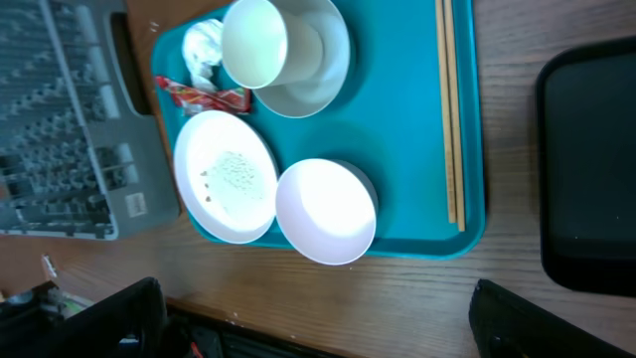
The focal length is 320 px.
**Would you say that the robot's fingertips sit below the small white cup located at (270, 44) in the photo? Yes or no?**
yes

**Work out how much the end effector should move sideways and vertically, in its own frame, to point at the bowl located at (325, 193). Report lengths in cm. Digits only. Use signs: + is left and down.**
(-1.0, 10.1)

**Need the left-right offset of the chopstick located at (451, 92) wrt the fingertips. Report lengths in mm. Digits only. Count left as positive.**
-123

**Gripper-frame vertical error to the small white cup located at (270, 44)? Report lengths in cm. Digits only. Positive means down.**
-6.1

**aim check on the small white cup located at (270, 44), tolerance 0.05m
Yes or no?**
no

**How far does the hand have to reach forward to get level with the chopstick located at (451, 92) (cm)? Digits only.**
22.9

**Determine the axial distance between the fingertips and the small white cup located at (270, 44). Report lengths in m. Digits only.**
0.225

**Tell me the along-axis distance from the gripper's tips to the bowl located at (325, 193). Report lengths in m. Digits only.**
0.262

